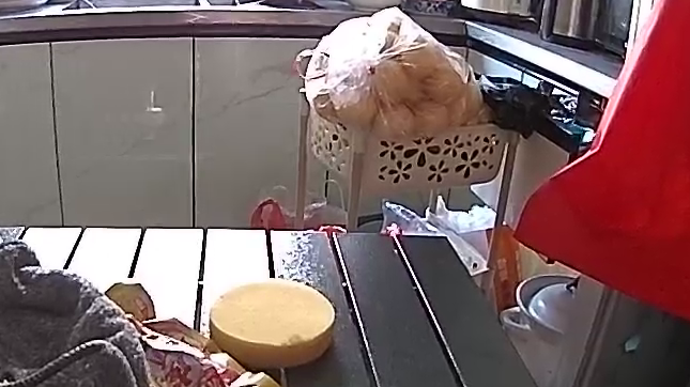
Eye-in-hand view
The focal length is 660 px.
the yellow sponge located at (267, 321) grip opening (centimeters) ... 8.8
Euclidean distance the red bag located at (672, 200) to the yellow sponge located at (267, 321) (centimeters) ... 54.8
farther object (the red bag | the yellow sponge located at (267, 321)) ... red bag
